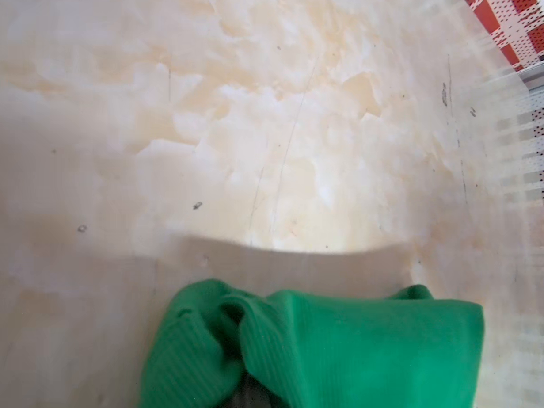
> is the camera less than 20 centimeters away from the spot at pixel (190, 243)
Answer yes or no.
Yes
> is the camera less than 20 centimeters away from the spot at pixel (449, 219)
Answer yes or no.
No
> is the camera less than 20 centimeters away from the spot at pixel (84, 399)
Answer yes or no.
Yes
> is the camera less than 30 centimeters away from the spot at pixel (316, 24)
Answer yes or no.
Yes
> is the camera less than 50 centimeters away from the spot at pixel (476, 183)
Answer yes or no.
Yes
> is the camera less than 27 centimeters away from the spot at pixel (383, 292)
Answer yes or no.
Yes
